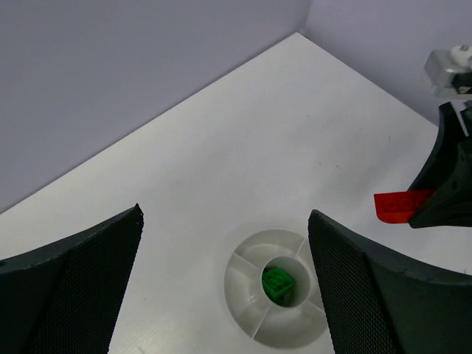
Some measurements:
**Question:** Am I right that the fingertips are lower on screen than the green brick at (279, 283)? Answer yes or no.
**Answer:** no

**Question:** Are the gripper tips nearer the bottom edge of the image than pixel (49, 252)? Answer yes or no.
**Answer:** no

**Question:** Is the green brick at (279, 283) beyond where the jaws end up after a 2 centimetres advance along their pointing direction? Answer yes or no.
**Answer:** yes

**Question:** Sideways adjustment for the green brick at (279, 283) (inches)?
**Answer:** 2.5 to the right

